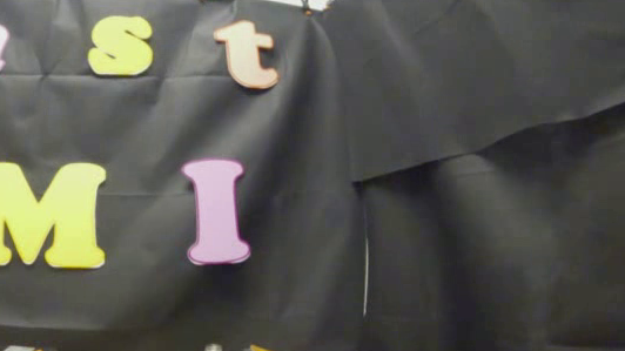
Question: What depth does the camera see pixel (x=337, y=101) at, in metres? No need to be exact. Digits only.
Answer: 1.21

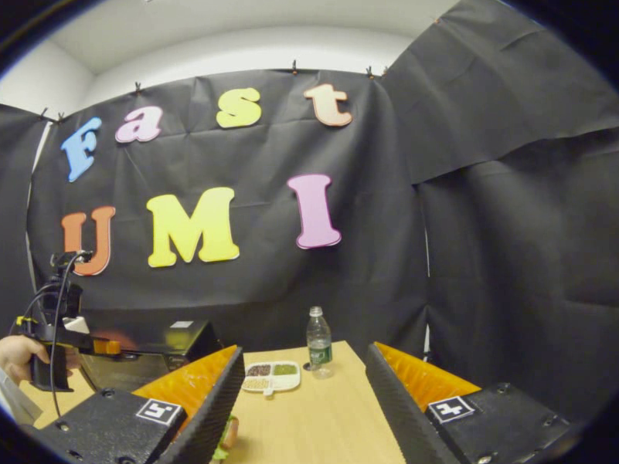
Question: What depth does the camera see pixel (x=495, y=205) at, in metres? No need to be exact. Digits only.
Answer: 0.55

